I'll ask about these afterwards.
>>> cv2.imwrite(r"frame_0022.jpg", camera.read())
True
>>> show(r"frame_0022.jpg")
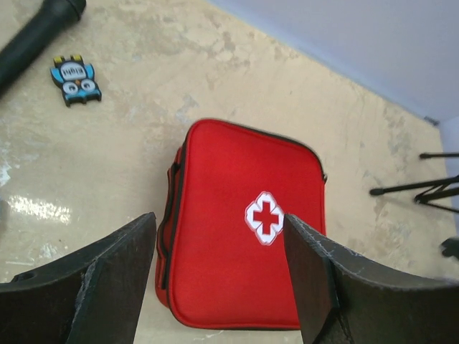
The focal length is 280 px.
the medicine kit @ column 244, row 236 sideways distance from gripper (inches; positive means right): +0.8
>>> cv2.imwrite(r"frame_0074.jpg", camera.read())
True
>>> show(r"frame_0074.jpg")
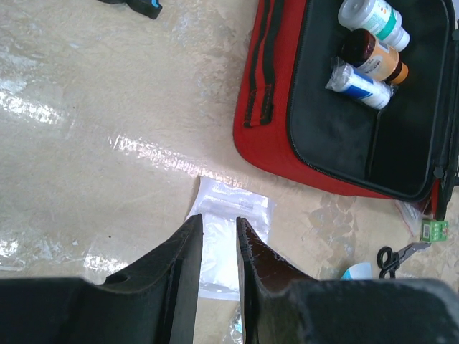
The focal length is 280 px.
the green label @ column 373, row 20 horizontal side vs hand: right
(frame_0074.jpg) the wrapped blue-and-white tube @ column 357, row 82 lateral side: right
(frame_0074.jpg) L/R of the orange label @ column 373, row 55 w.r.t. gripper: right
